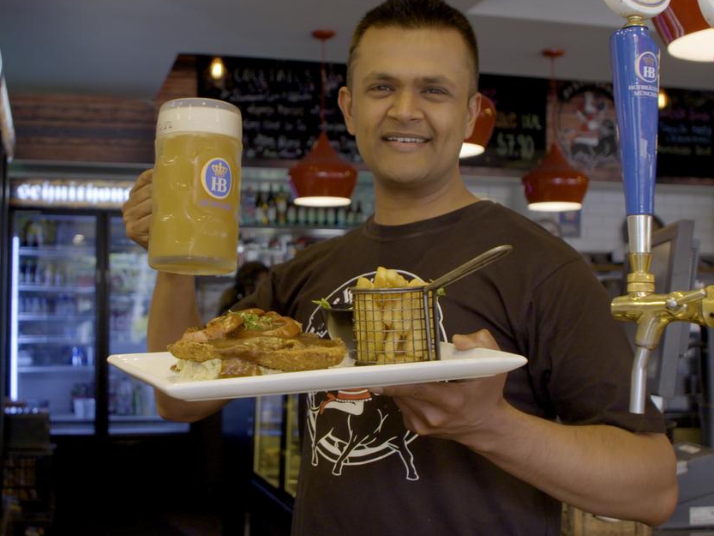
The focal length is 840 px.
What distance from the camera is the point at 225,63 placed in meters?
6.35

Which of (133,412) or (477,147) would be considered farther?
(133,412)

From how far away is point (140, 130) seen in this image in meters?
6.66

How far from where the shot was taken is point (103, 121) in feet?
21.7

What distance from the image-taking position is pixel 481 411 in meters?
1.01

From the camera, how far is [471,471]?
1.38 metres

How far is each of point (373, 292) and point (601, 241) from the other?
7.77m

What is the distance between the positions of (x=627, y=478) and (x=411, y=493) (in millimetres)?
344

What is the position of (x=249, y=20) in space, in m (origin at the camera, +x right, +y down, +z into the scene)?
(-0.66, -1.52, 5.11)

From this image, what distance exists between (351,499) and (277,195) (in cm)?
624

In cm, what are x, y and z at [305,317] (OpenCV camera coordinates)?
(-10, 10, 165)

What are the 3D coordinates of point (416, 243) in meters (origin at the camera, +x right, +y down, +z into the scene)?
(0.11, -0.04, 1.57)

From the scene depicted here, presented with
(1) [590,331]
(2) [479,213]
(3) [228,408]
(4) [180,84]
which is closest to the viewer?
(1) [590,331]

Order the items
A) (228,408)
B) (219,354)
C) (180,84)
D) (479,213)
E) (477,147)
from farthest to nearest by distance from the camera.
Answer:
1. (180,84)
2. (228,408)
3. (477,147)
4. (479,213)
5. (219,354)

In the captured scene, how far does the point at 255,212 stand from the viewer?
7485 millimetres

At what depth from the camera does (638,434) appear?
4.13ft

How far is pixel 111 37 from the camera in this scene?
203 inches

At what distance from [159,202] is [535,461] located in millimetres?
612

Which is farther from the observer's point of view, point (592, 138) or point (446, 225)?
point (592, 138)

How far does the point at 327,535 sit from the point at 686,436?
3.51m

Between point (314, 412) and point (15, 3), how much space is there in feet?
13.1

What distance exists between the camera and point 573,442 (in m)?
1.17

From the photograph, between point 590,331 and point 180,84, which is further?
point 180,84
